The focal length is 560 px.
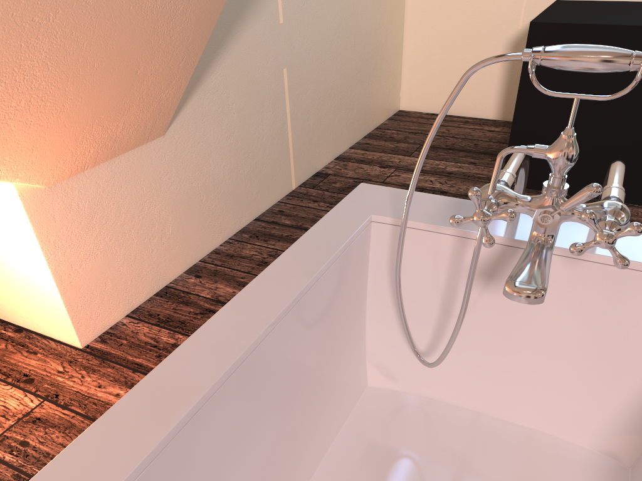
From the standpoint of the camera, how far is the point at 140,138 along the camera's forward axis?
1.80 metres

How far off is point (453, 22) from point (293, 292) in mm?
3270

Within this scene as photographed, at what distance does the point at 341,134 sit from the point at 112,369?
201cm

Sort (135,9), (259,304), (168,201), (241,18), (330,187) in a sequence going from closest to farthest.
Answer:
(259,304) → (135,9) → (168,201) → (241,18) → (330,187)

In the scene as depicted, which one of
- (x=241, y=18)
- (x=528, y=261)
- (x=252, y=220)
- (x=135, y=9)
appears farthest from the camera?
(x=252, y=220)

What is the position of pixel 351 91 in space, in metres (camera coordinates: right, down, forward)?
(0.18, -1.00, 3.24)

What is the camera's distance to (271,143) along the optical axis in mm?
2581

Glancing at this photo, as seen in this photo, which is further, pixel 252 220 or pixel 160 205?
pixel 252 220

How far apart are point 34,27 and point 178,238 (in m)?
1.14

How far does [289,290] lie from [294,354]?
0.38ft

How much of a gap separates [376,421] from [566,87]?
198cm

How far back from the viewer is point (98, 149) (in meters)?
1.63

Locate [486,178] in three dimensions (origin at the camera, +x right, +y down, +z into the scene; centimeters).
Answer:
(87, -44, 292)

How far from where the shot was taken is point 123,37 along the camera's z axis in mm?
1297

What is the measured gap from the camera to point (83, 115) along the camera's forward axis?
1.42 meters

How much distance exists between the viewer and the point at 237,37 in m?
2.18

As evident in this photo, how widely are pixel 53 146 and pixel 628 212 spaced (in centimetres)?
131

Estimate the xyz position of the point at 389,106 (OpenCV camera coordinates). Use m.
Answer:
(0.48, -1.08, 3.86)

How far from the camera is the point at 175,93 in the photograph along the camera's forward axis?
1.74 metres

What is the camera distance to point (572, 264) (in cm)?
98

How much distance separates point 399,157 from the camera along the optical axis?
3231 millimetres

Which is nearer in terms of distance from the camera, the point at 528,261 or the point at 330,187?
the point at 528,261

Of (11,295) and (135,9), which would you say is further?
(11,295)
